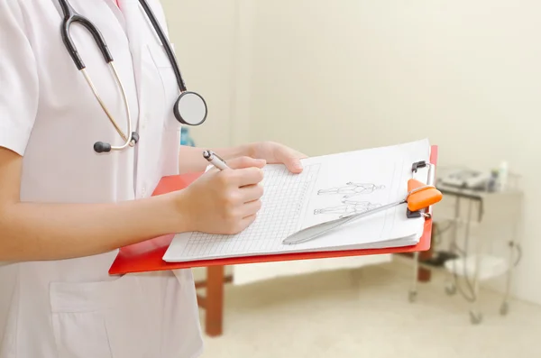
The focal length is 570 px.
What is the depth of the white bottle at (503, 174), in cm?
251.4
